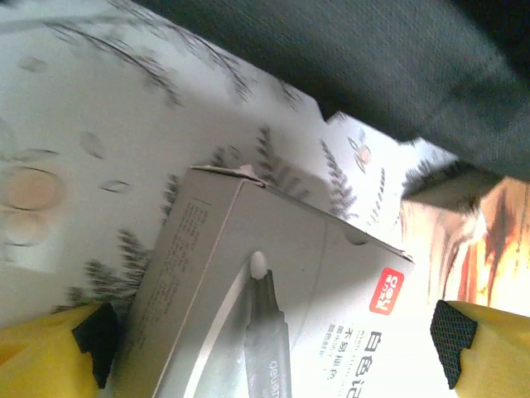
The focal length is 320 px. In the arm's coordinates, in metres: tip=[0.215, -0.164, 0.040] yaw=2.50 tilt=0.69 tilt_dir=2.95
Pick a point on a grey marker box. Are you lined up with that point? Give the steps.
Grey marker box: pixel (331, 282)
Where the gripper would land if lowered straight down: (274, 317)
Gap right in the image ≈ 0.014 m
Gap up in the image ≈ 0.009 m
Image right, in the arm's axes = (cos(yaw), sin(yaw)) = (cos(2.50), sin(2.50)) = (-0.801, 0.598)
Image up, in the arm's axes = (-sin(yaw), cos(yaw)) = (-0.598, -0.801)
Move = gap right * image right + gap up * image up = 0.014 * (-0.801, 0.598) + 0.009 * (-0.598, -0.801) = (-0.017, 0.001) m
Target = tip + move = (0.215, -0.164) + (-0.017, 0.001) = (0.198, -0.163) m
Length of the move = sqrt((-0.017)^2 + 0.001^2) = 0.017 m
Lined up (within 0.02 m)? 0.017 < 0.02, so yes
